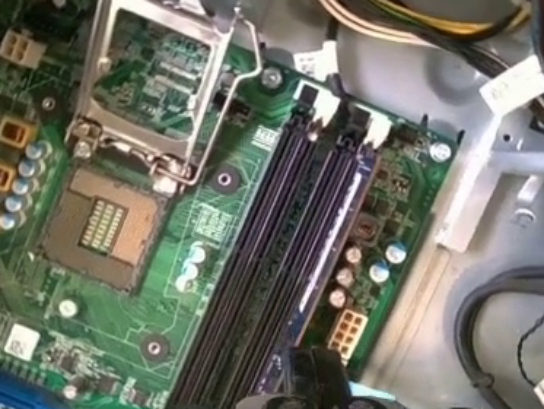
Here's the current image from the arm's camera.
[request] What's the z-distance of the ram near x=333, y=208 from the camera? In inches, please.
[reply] 8.8 in or so.
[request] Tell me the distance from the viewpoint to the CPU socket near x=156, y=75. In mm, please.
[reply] Somewhere near 225 mm.
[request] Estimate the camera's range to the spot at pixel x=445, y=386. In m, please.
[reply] Roughly 0.252 m from the viewpoint.
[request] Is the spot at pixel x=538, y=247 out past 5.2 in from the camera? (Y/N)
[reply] Y
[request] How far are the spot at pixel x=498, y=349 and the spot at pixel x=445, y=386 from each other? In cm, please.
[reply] Roughly 2.8 cm in a straight line.
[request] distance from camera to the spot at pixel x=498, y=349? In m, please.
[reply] It's roughly 0.251 m from the lens.
